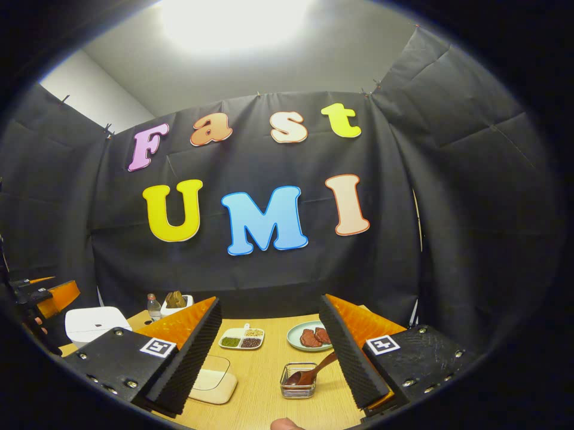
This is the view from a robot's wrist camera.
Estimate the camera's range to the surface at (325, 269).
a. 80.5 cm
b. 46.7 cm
a
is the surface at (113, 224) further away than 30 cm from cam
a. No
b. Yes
b
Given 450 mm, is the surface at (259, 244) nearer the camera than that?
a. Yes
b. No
b
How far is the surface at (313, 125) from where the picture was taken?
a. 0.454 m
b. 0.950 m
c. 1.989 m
b
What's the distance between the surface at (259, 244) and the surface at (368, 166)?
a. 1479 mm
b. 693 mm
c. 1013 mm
b
